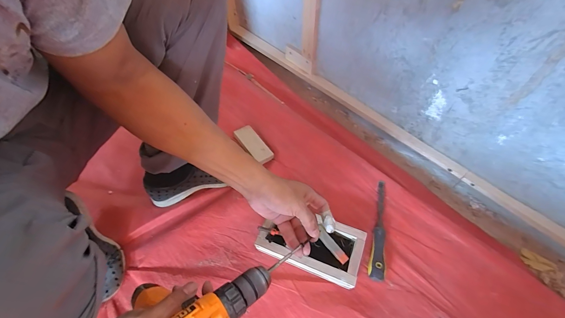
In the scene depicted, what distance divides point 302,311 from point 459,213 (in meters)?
0.476

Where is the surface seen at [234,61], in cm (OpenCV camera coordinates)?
(-17.7, -35.8, 98.4)

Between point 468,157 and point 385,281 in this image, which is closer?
point 385,281

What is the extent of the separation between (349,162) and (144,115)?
0.500 metres

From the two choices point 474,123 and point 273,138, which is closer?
point 474,123

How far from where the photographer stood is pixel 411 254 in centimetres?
57.7

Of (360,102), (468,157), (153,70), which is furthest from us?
(360,102)

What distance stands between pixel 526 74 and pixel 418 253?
388 millimetres

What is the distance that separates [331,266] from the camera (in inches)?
20.65

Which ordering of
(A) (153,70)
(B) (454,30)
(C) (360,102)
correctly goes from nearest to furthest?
(A) (153,70), (B) (454,30), (C) (360,102)

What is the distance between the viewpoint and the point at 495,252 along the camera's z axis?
566 mm

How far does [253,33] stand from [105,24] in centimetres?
83.9

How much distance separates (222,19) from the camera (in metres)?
0.450

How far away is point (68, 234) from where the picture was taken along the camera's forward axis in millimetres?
182

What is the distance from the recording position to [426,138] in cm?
69.6

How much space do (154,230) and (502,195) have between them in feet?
2.679

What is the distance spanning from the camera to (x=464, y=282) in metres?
0.538

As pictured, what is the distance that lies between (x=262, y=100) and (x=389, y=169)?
16.77 inches

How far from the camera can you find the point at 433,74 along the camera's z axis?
58.5 centimetres

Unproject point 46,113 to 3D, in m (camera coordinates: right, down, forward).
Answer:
(-0.310, -0.060, 0.351)

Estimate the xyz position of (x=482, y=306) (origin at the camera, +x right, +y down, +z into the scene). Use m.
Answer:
(0.382, 0.280, 0.511)

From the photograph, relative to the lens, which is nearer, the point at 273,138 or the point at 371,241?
the point at 371,241

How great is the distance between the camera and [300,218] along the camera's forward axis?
0.434m
